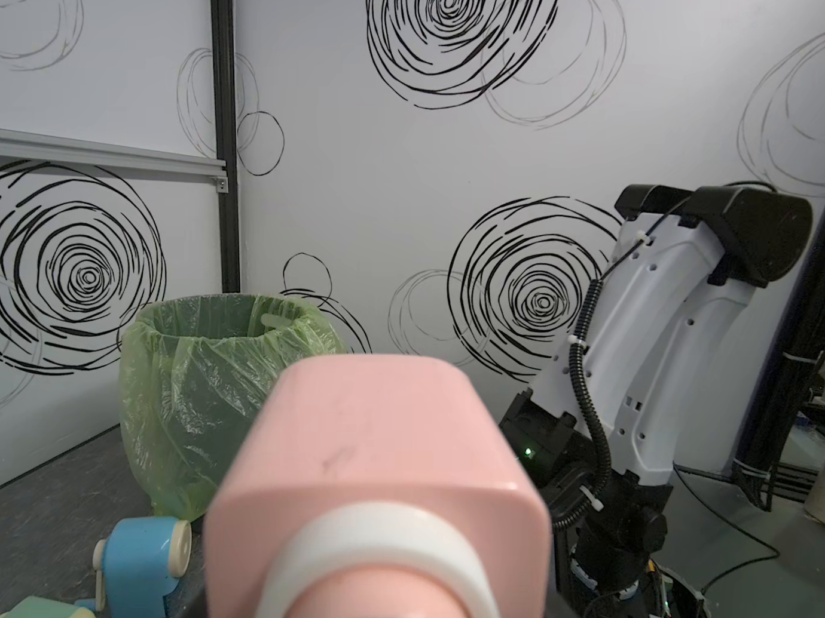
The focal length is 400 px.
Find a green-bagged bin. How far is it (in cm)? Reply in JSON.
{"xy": [205, 350], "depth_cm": 39.1}
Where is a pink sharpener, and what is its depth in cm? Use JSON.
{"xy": [377, 523], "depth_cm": 6.2}
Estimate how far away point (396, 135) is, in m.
0.73
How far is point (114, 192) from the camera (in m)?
0.67
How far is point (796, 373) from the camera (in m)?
0.58
